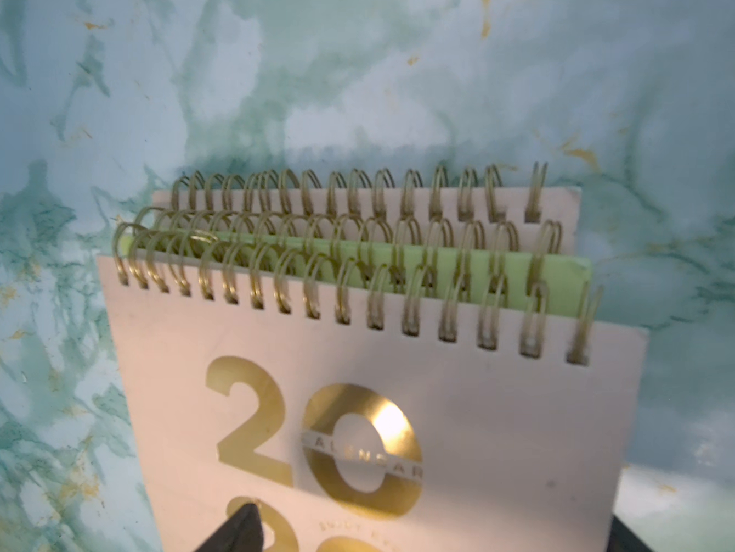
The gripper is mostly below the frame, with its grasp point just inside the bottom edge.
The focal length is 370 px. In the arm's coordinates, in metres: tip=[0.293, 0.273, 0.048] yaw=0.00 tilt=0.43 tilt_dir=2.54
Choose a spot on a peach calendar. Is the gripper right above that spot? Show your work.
Peach calendar: at (378, 437)
Going straight down, the gripper lands at: (414, 524)
Gap right in the image ~ -0.008 m
Gap up in the image ~ 0.023 m
Image right, in the arm's axes = (cos(yaw), sin(yaw)) = (cos(0.00), sin(0.00)) = (1.000, 0.000)
Image up, in the arm's axes = (-sin(yaw), cos(yaw)) = (0.000, 1.000)
Move = gap right * image right + gap up * image up = -0.008 * (1.000, 0.000) + 0.023 * (0.000, 1.000) = (-0.008, 0.023) m
Goal = tip + move = (0.293, 0.273) + (-0.008, 0.023) = (0.285, 0.296) m
Distance to move = sqrt((-0.008)**2 + 0.023**2) = 0.024 m
Lined up (within 0.02 m)? 0.024 >= 0.02, so no
